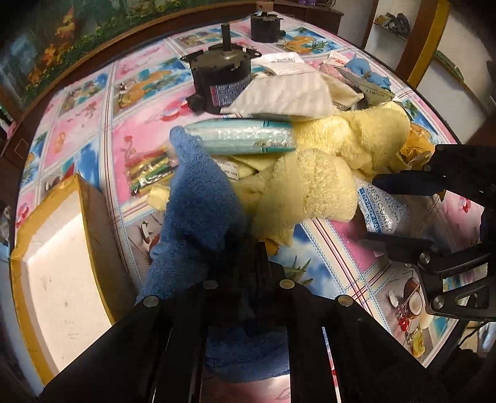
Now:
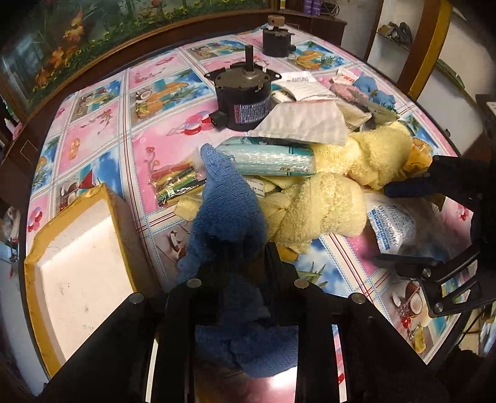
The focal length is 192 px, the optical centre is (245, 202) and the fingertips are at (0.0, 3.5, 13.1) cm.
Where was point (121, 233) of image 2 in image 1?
[90, 225]
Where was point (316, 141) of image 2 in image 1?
[295, 114]
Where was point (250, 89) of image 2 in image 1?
[225, 68]
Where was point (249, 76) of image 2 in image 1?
[227, 56]
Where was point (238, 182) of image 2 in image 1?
[208, 164]
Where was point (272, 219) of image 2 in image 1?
[246, 205]
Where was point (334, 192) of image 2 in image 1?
[314, 167]
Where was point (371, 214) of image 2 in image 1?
[359, 193]
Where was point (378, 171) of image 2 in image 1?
[371, 153]
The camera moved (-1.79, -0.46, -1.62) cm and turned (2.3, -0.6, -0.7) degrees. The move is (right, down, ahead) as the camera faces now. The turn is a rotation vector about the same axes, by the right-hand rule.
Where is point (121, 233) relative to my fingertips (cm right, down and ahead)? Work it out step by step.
Same point in image 1: (90, 225)
Lens distortion: too large to triangulate
Depth by eye ≈ 11.7 cm
Right of the camera ≈ -9.0 cm
Down from the camera ≈ 2.2 cm
From the fingertips = (right, down, depth) - fingertips = (-9.0, 2.2, 11.7) - (0.0, 3.5, 13.1) = (-9.0, -1.3, -1.4) cm
Between the fingers? no
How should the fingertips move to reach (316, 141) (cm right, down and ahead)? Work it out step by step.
Same point in image 1: (295, 114)
Lens distortion: too large to triangulate
Depth by eye ≈ 11.2 cm
Right of the camera ≈ 4.5 cm
Down from the camera ≈ -3.9 cm
From the fingertips = (right, down, depth) - fingertips = (4.5, -3.9, 11.2) - (0.0, 3.5, 13.1) = (4.5, -7.4, -1.9) cm
Between the fingers? no
